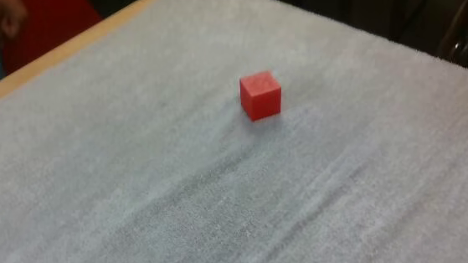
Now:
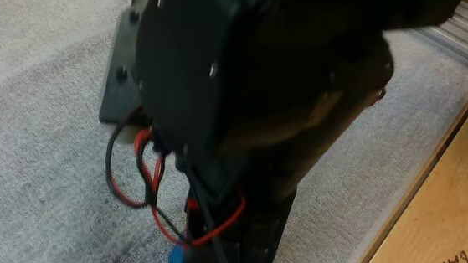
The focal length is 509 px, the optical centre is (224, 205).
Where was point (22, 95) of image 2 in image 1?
[145, 229]
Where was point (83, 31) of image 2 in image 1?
[195, 163]
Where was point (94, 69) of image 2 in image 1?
[207, 198]
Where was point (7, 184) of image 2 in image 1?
out of view
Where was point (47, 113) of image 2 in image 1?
[167, 244]
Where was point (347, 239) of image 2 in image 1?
out of view
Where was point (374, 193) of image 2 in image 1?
out of view
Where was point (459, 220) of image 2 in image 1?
out of view
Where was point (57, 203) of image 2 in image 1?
out of view
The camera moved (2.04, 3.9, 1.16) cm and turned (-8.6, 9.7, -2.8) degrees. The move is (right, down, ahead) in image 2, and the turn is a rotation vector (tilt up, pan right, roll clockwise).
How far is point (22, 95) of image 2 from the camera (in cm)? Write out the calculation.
In image 1: (145, 229)
Lens distortion: small
Corrected for the turn = (145, 229) rotated by (8.6, -9.7, 2.8) degrees = (53, 145)
Disparity in y = 145 - 95 = 50 px
Pixels from centre = 145 - 205 = -60 px
Depth = (focal length · move down - pixels from centre · move ahead) / disparity = (509 · 3.9 - (-60) · 1.16) / 50 = (1985.1 - (-69.6)) / 50 = 2054.7 / 50 = 41.1 cm
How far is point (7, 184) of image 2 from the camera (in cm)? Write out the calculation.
In image 1: out of view, so can't triangulate
Estimated depth ≈ 38.0 cm
